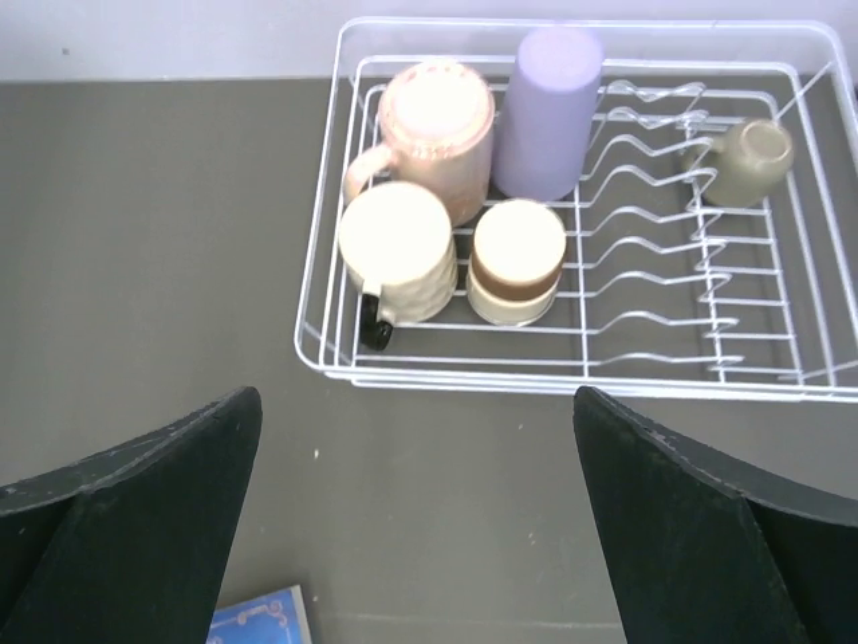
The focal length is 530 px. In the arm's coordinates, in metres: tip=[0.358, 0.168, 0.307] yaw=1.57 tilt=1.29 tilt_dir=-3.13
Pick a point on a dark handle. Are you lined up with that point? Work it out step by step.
Dark handle: pixel (370, 321)
Going straight down, the gripper lands at: (437, 499)
Error right in the picture ≈ -0.047 m
Error up in the picture ≈ 0.118 m
Picture right, in the arm's axes = (cos(yaw), sin(yaw)) = (cos(1.57), sin(1.57)) = (0.001, 1.000)
Picture up, in the arm's axes = (-sin(yaw), cos(yaw)) = (-1.000, 0.001)
Move = error right × picture right + error up × picture up = -0.047 × (0.001, 1.000) + 0.118 × (-1.000, 0.001) = (-0.118, -0.047) m
Target = tip + move = (0.358, 0.168) + (-0.118, -0.047) = (0.240, 0.121) m
Distance to move = √((-0.118)² + (-0.047)²) = 0.127 m
Lined up (within 0.02 m)? 0.127 ≥ 0.02, so no
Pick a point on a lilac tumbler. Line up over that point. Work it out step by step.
Lilac tumbler: pixel (547, 108)
Going straight down, the gripper lands at: (437, 499)
Error right in the picture ≈ 0.084 m
Error up in the picture ≈ 0.252 m
Picture right, in the arm's axes = (cos(yaw), sin(yaw)) = (cos(1.57), sin(1.57)) = (0.001, 1.000)
Picture up, in the arm's axes = (-sin(yaw), cos(yaw)) = (-1.000, 0.001)
Move = error right × picture right + error up × picture up = 0.084 × (0.001, 1.000) + 0.252 × (-1.000, 0.001) = (-0.252, 0.084) m
Target = tip + move = (0.358, 0.168) + (-0.252, 0.084) = (0.106, 0.252) m
Distance to move = √((-0.252)² + 0.084²) = 0.266 m
Lined up before the move (within 0.02 m)? 0.266 ≥ 0.02, so no
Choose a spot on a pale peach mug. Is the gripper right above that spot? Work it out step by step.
Pale peach mug: pixel (436, 121)
Going straight down, the gripper lands at: (437, 499)
Error right in the picture ≈ 0.004 m
Error up in the picture ≈ 0.239 m
Picture right, in the arm's axes = (cos(yaw), sin(yaw)) = (cos(1.57), sin(1.57)) = (0.001, 1.000)
Picture up, in the arm's axes = (-sin(yaw), cos(yaw)) = (-1.000, 0.001)
Move = error right × picture right + error up × picture up = 0.004 × (0.001, 1.000) + 0.239 × (-1.000, 0.001) = (-0.239, 0.004) m
Target = tip + move = (0.358, 0.168) + (-0.239, 0.004) = (0.119, 0.172) m
Distance to move = √((-0.239)² + 0.004²) = 0.239 m
Lined up (within 0.02 m)? 0.239 ≥ 0.02, so no
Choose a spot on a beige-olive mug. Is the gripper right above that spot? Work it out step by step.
Beige-olive mug: pixel (748, 158)
Going straight down, the gripper lands at: (437, 499)
Error right in the picture ≈ 0.257 m
Error up in the picture ≈ 0.254 m
Picture right, in the arm's axes = (cos(yaw), sin(yaw)) = (cos(1.57), sin(1.57)) = (0.001, 1.000)
Picture up, in the arm's axes = (-sin(yaw), cos(yaw)) = (-1.000, 0.001)
Move = error right × picture right + error up × picture up = 0.257 × (0.001, 1.000) + 0.254 × (-1.000, 0.001) = (-0.254, 0.257) m
Target = tip + move = (0.358, 0.168) + (-0.254, 0.257) = (0.104, 0.425) m
Distance to move = √((-0.254)² + 0.257²) = 0.361 m
Lined up (within 0.02 m)? 0.361 ≥ 0.02, so no
